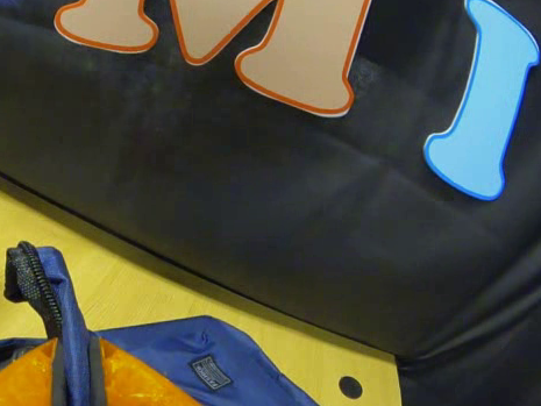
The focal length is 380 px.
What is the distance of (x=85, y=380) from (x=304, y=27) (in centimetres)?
42.2

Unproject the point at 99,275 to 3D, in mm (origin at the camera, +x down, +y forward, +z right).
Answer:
(128, 509, -249)

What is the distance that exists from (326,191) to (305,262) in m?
0.139

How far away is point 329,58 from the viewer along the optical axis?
1.358 feet

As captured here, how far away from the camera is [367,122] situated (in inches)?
18.47

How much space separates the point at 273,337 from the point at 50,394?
1.832 feet

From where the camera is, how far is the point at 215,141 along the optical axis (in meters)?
0.475

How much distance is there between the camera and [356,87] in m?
0.439

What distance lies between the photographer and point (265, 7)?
0.371 meters

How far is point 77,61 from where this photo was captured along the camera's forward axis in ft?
1.298

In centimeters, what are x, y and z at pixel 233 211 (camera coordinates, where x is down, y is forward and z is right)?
(1.3, 53.8, -5.4)

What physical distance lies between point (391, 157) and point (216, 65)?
0.270 m

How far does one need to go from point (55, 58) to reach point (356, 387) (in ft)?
2.550

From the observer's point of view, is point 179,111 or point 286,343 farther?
point 286,343

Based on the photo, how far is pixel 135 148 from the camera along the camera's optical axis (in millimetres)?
478

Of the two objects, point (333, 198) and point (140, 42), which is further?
point (333, 198)

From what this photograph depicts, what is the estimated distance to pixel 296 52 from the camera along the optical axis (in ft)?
1.337

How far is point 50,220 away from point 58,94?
0.255m

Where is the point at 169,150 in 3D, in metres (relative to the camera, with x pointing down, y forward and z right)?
(-0.080, 0.481, -0.134)

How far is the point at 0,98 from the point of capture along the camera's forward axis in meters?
0.412

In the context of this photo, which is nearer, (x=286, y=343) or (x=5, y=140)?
(x=5, y=140)
